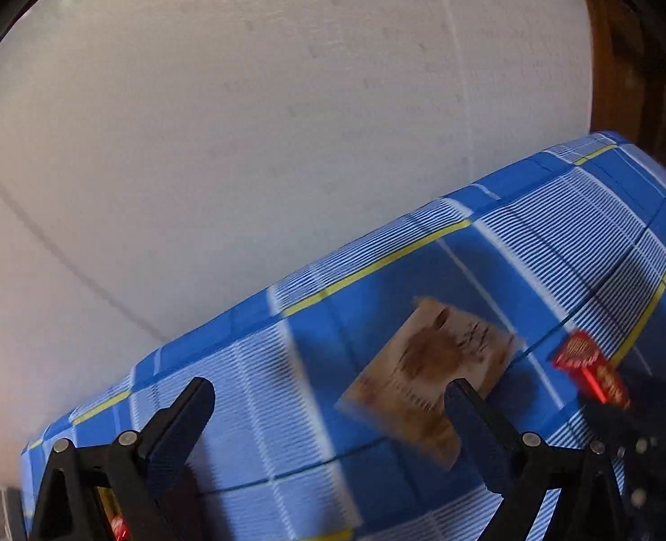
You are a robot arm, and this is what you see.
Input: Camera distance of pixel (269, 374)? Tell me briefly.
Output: Close to 17.9cm.
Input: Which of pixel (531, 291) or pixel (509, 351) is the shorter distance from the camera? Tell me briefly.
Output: Closer: pixel (509, 351)
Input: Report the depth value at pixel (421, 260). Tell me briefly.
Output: 19.9cm or so.
